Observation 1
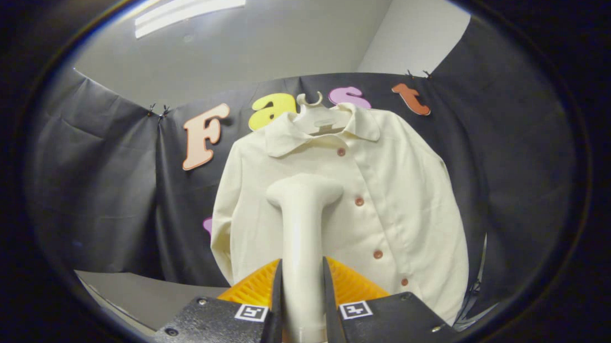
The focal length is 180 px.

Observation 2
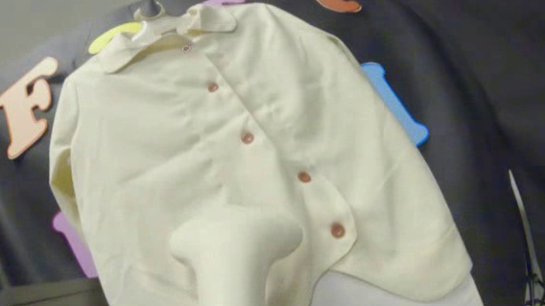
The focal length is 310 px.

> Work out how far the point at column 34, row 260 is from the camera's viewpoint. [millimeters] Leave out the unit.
604
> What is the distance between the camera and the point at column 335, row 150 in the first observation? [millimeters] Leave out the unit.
317
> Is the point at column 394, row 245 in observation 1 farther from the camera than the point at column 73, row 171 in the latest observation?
No.
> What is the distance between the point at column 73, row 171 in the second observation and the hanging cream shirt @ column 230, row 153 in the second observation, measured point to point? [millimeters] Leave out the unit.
205
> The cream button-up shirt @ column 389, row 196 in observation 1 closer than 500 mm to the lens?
Yes.
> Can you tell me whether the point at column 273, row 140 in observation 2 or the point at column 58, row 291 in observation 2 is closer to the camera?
point at column 58, row 291 in observation 2
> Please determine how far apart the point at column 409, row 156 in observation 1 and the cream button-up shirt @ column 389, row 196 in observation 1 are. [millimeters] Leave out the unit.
109
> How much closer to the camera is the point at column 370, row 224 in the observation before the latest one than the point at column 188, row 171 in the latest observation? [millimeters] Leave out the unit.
91
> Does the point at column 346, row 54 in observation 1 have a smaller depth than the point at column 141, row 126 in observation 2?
No.
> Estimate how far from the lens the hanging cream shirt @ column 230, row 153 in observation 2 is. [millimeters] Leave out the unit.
354
